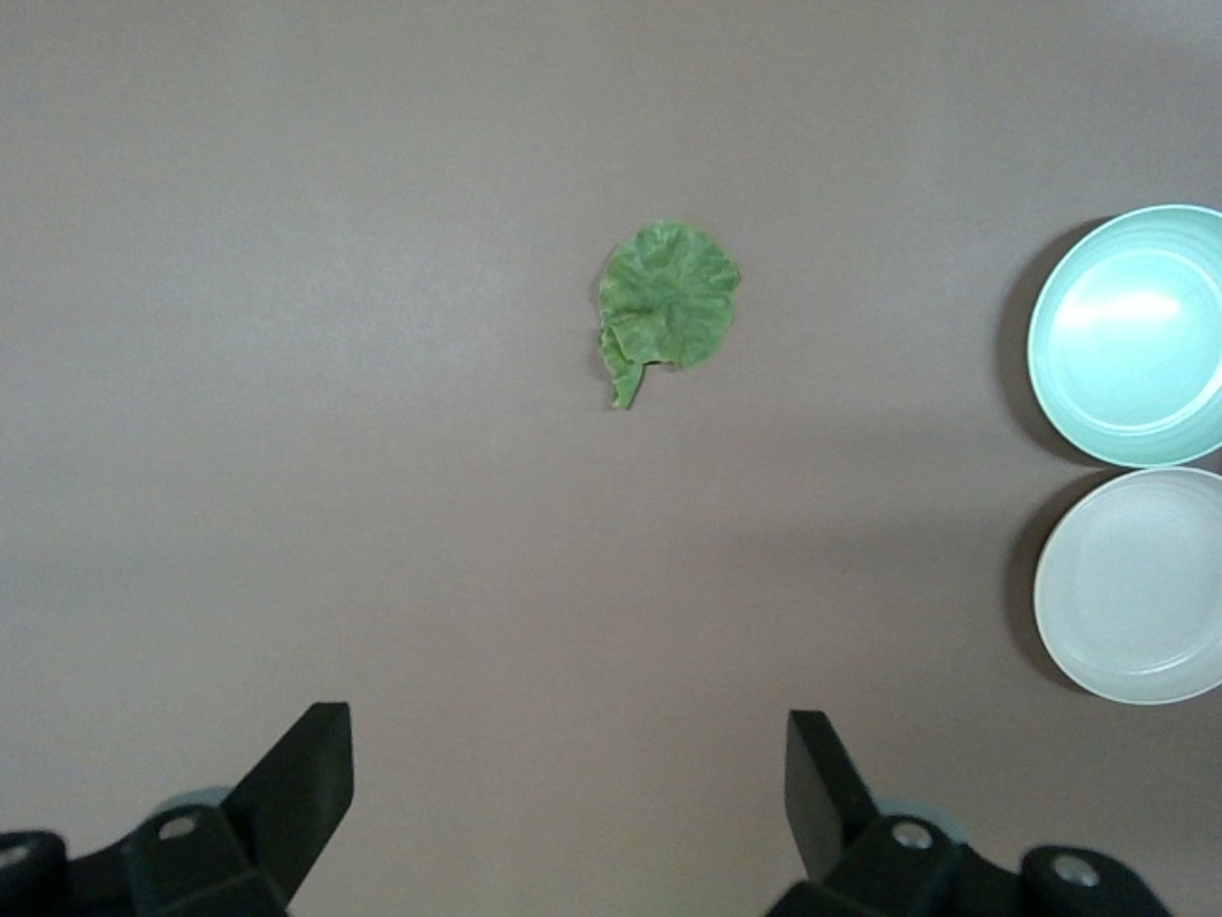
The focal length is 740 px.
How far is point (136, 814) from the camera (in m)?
0.659
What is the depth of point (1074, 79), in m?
0.558
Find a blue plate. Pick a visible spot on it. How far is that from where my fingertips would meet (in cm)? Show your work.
Where the fingertips would meet: at (570, 746), depth ≈ 16.4 cm
Blue plate: at (1127, 323), depth ≈ 57.3 cm
Ahead = object depth - fingertip depth = 57.3 - 16.4 = 40.9 cm
Right of the fingertips ≈ 40.9 cm
Down from the fingertips ≈ -17.4 cm
Distance = sqrt(ahead^2 + right^2 + down^2) = sqrt(40.9^2 + 40.9^2 + (-17.4)^2) = 60.4 cm
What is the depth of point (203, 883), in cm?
9.0
